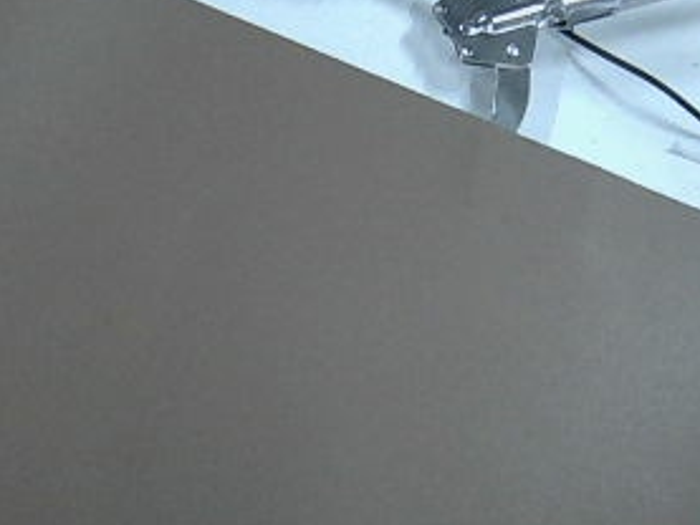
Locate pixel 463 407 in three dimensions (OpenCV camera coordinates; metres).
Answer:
(0.031, 0.039, 0.315)

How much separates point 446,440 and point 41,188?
127 mm

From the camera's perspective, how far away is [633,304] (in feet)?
1.15

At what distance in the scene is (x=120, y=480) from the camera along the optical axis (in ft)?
0.92

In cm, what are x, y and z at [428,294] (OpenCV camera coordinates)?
(2.2, 0.9, 33.3)

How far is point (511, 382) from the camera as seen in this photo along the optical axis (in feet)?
1.06

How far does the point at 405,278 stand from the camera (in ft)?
1.10

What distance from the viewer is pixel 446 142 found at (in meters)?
0.37

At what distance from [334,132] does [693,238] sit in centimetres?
11.8

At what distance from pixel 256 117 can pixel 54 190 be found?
0.214ft

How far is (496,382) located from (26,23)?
169 millimetres

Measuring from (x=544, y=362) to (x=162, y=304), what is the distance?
4.22 inches

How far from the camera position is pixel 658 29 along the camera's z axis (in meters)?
0.59

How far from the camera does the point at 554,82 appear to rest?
54.9cm

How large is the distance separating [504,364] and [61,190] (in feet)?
0.42

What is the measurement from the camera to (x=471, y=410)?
12.42 inches

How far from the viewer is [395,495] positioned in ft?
0.97

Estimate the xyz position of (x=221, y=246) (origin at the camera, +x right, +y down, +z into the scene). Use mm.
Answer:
(-35, -4, 324)
